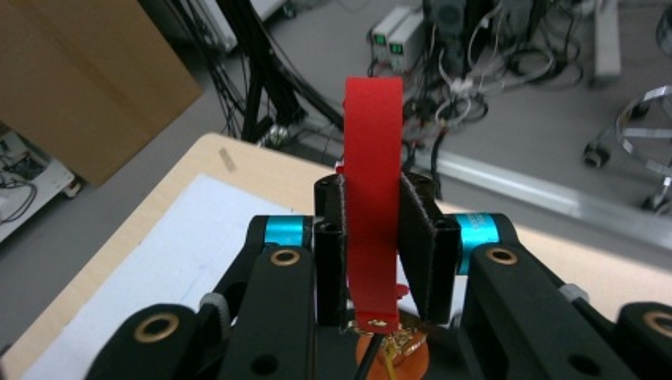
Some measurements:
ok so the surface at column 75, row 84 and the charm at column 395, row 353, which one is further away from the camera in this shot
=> The surface at column 75, row 84
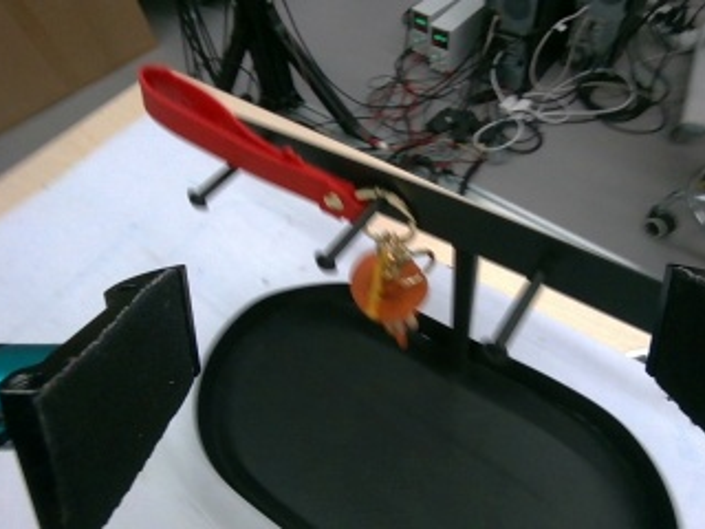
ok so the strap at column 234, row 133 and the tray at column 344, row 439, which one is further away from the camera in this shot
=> The tray
